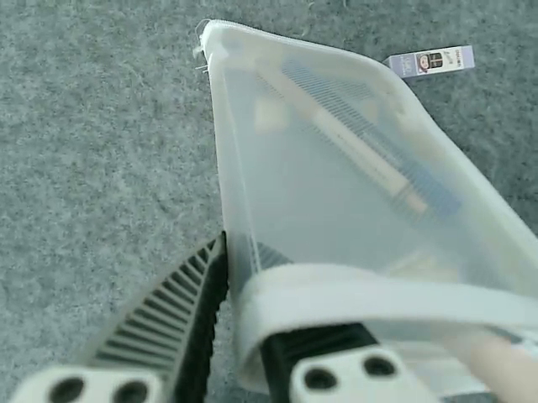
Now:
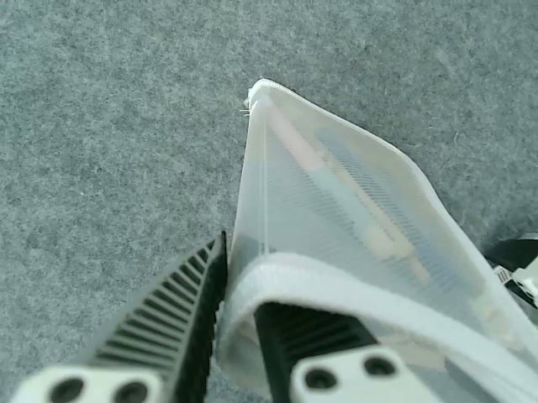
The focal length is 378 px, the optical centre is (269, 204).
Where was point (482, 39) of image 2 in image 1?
out of view
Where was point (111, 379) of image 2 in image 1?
on the gripper
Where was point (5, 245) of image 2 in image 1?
out of view
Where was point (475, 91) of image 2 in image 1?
out of view
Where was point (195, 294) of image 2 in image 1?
on the gripper
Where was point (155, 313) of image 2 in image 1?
on the gripper
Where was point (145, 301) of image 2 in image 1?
on the gripper
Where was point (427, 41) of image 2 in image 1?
out of view
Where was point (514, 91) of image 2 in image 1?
out of view
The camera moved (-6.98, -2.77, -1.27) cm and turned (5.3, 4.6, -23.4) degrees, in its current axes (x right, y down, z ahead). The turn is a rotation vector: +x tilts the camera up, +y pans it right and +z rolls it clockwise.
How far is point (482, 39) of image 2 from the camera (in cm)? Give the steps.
Match in image 1: out of view, so can't triangulate
Estimated depth ≈ 29.4 cm
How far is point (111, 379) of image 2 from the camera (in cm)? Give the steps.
Match in image 1: it moves with the camera, so can't triangulate
Estimated depth ≈ 7.0 cm
